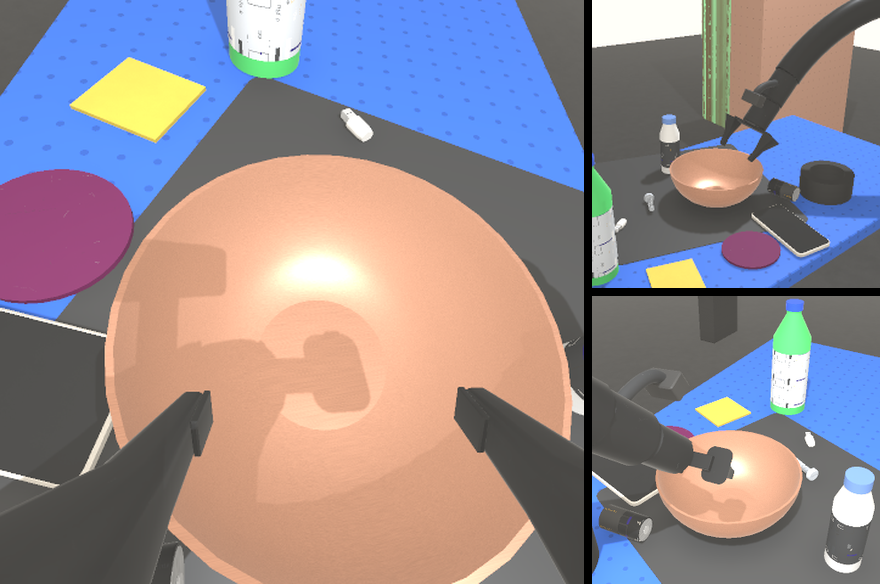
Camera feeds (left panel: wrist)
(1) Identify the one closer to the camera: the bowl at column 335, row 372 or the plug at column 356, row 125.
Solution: The bowl
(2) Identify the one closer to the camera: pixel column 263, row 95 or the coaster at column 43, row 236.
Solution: The coaster at column 43, row 236
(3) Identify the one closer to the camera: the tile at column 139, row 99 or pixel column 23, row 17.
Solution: The tile at column 139, row 99
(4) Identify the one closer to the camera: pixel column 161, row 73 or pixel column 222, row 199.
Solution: Pixel column 222, row 199
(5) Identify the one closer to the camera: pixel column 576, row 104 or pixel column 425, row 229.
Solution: Pixel column 425, row 229
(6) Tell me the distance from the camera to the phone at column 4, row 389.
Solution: 17.4 centimeters
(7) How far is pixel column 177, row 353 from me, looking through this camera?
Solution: 17.0 centimeters
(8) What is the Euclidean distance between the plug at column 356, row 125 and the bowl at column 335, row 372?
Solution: 21.1 centimeters
